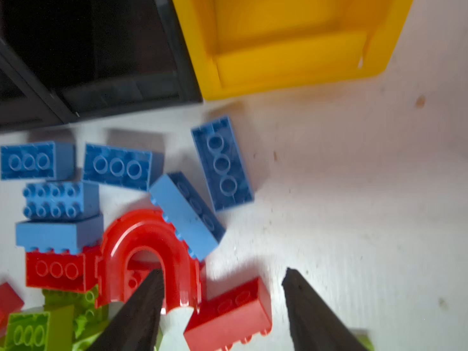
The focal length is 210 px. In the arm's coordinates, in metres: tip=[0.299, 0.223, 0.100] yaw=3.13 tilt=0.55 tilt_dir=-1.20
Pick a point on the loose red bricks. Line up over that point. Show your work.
Loose red bricks: pixel (229, 313)
Where the gripper would land: (243, 227)
Gap right in the image: about -0.006 m
Gap up in the image: about -0.049 m
Image right, in the arm's axes = (cos(yaw), sin(yaw)) = (cos(3.13), sin(3.13)) = (-1.000, 0.012)
Image up, in the arm's axes = (-sin(yaw), cos(yaw)) = (-0.012, -1.000)
Move = gap right * image right + gap up * image up = -0.006 * (-1.000, 0.012) + (-0.049) * (-0.012, -1.000) = (0.007, 0.049) m
Goal = tip + move = (0.299, 0.223) + (0.007, 0.049) = (0.306, 0.272) m
Distance to move = sqrt(0.007^2 + 0.049^2) = 0.049 m
Already lined up (within 0.02 m)? 0.049 >= 0.02, so no
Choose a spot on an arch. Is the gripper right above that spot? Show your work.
Arch: pixel (140, 230)
Where the gripper would land: (243, 227)
Gap right in the image: about -0.087 m
Gap up in the image: about -0.004 m
Image right, in the arm's axes = (cos(yaw), sin(yaw)) = (cos(3.13), sin(3.13)) = (-1.000, 0.012)
Image up, in the arm's axes = (-sin(yaw), cos(yaw)) = (-0.012, -1.000)
Move = gap right * image right + gap up * image up = -0.087 * (-1.000, 0.012) + (-0.004) * (-0.012, -1.000) = (0.087, 0.003) m
Goal = tip + move = (0.299, 0.223) + (0.087, 0.003) = (0.386, 0.226) m
Distance to move = sqrt(0.087^2 + 0.003^2) = 0.087 m
Lined up (within 0.02 m)? 0.087 >= 0.02, so no
